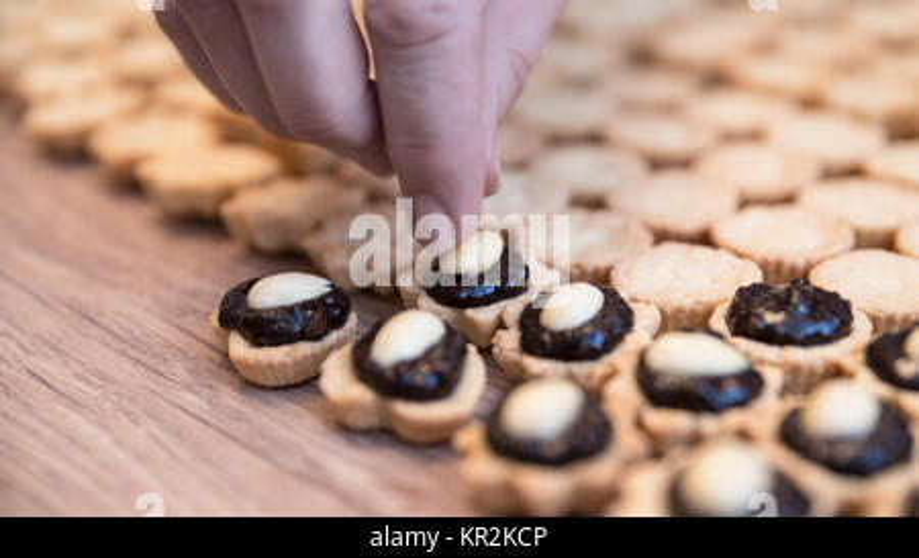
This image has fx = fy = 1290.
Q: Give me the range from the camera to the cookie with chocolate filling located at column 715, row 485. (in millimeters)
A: The camera is 269 millimeters from the cookie with chocolate filling located at column 715, row 485.
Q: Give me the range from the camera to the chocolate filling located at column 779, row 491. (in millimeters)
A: The camera is 277 millimeters from the chocolate filling located at column 779, row 491.
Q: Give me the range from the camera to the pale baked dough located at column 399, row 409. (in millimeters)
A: The camera is 305 millimeters from the pale baked dough located at column 399, row 409.
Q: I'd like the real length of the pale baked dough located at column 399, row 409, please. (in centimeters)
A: That's around 4 centimeters.
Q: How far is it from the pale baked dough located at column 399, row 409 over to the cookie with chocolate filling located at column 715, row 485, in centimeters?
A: Close to 8 centimeters.
